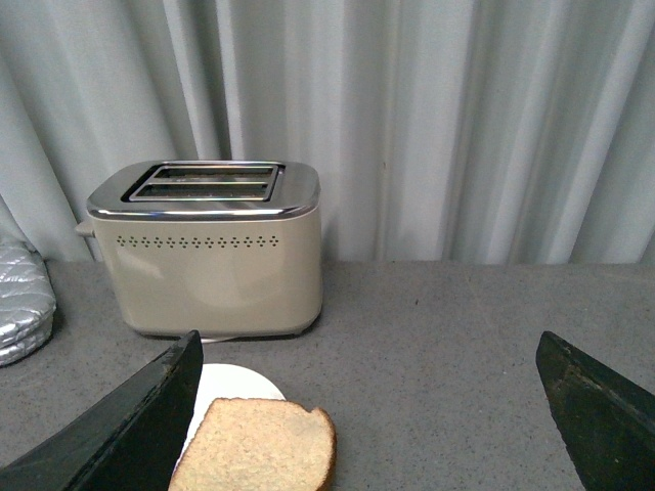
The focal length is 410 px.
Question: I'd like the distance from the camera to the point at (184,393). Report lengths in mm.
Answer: 88 mm

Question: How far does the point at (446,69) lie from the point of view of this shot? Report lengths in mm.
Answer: 520 mm

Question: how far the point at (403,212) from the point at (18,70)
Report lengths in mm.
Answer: 585 mm

